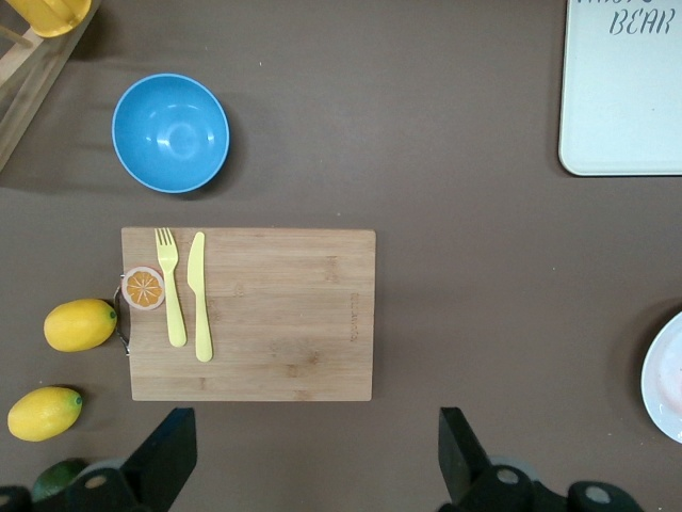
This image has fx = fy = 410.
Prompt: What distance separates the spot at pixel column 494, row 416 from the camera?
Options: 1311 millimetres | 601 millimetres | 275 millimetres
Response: 601 millimetres

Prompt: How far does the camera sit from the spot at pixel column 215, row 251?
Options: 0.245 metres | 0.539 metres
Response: 0.539 metres

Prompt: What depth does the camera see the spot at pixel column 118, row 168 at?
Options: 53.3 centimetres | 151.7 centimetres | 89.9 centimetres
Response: 53.3 centimetres

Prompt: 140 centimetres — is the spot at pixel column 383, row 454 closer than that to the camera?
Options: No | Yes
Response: Yes

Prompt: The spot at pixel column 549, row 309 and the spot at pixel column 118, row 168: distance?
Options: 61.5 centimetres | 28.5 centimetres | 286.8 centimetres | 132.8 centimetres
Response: 61.5 centimetres

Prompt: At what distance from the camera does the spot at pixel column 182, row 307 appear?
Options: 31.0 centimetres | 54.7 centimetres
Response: 54.7 centimetres

